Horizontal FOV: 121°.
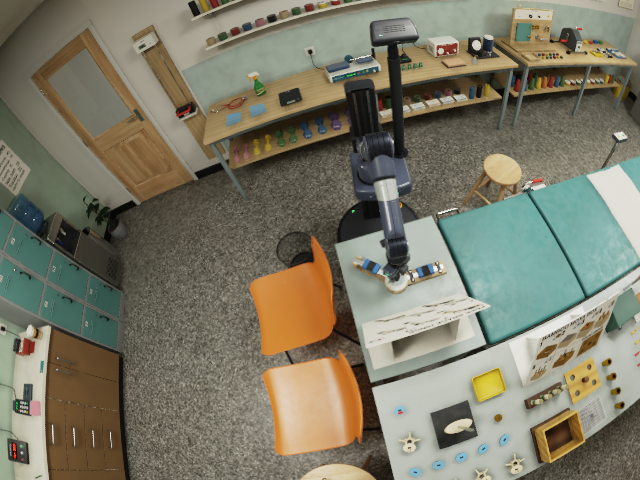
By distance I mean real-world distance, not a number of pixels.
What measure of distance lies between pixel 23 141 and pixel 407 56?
3675mm

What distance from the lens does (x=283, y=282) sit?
5.639ft

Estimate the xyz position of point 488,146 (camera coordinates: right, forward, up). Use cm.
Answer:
(160.2, 248.5, 88.9)

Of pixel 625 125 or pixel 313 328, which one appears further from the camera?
pixel 625 125

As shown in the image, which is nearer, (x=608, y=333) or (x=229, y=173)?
(x=608, y=333)

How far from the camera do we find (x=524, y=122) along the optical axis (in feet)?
8.38

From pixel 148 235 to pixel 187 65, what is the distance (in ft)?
5.80

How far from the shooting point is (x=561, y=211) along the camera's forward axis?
126.8cm

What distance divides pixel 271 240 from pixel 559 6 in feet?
12.86

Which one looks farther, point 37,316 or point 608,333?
point 37,316

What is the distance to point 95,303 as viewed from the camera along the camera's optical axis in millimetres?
2088

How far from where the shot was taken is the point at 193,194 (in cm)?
300.8

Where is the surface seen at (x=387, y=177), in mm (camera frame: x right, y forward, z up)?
(218, 950, 202)

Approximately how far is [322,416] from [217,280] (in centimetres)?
147.3

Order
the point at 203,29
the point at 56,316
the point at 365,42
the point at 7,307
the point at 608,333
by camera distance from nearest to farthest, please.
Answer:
the point at 608,333
the point at 7,307
the point at 56,316
the point at 203,29
the point at 365,42

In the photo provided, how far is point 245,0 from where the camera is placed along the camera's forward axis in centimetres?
173.3

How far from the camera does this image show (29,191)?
189.9 cm

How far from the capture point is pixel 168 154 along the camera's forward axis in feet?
9.06

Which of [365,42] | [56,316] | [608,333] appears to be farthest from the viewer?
[365,42]

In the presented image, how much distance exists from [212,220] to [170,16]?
1861 mm

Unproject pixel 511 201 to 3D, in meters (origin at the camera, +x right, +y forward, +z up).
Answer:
(1.011, 1.374, 0.203)

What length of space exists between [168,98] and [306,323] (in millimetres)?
2235

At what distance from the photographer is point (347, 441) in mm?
1194
